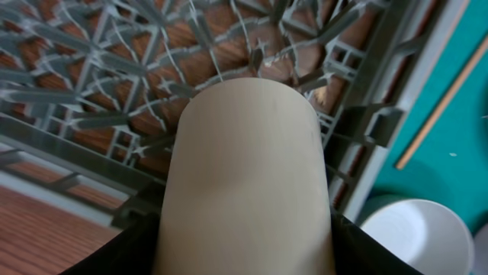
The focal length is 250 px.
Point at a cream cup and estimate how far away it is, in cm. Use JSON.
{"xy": [244, 168], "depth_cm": 7.5}
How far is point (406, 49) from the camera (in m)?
0.187
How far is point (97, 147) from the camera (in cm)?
26.3
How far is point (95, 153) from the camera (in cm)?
26.0
